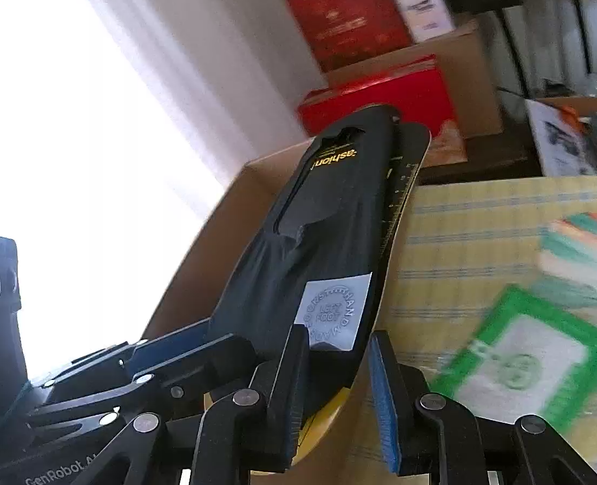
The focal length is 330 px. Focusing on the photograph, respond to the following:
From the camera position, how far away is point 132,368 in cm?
14.9

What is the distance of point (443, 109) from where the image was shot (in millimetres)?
583

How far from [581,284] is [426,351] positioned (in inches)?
6.22

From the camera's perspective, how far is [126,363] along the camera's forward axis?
15.0cm

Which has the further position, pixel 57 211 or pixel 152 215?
pixel 152 215

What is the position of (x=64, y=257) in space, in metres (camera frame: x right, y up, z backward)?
(-0.382, -0.022, -0.440)

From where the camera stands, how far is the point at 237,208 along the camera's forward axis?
479mm

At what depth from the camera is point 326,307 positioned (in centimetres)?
13.4

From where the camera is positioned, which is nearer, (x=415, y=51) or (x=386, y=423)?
(x=386, y=423)

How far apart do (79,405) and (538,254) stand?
35.8cm

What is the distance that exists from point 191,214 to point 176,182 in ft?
0.216

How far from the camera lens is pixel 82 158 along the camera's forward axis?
0.431m

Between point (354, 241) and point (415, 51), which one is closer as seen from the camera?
point (354, 241)

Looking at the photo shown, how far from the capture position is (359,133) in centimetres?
20.7

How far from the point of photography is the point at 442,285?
1.001 feet

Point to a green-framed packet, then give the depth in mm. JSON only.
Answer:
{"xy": [525, 361], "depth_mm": 198}

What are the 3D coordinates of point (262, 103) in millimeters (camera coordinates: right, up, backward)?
(-69, 250, -564)

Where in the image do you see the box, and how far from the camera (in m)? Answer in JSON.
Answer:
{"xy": [216, 259], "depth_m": 0.443}

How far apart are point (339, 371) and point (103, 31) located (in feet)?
1.773

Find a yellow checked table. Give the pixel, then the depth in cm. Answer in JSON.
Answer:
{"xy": [531, 237], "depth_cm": 27.6}
